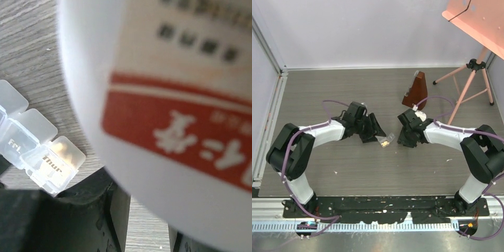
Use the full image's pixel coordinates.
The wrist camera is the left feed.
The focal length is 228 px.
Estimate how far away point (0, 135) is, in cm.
15.7
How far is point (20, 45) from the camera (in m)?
0.147
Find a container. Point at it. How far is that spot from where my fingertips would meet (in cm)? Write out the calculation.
Where the fingertips would meet: at (146, 152), depth ≈ 14.9 cm
Container: at (22, 136), depth ≈ 15.3 cm
Forward = object depth - fingertip depth = 15.3 - 14.9 = 0.4 cm
Right of the fingertips ≈ -8.5 cm
Down from the fingertips ≈ -1.0 cm
Total distance = √(forward² + right² + down²) = √(0.4² + (-8.5)² + (-1.0)²) = 8.6 cm
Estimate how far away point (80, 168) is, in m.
0.184
